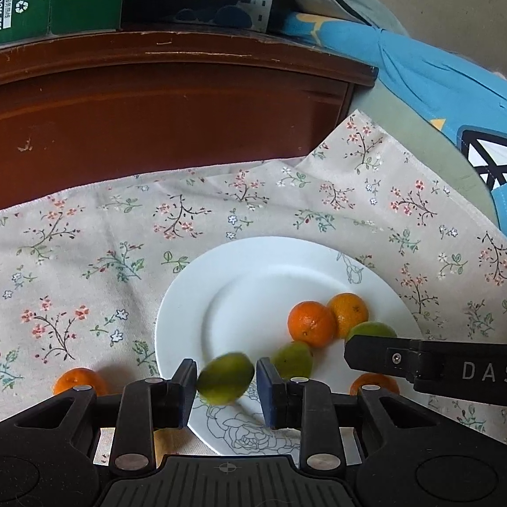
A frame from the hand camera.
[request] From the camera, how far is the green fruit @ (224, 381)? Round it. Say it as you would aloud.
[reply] fourteen centimetres
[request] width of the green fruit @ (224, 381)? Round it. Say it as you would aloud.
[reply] three centimetres
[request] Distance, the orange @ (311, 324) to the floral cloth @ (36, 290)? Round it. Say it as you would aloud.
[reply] twenty-one centimetres
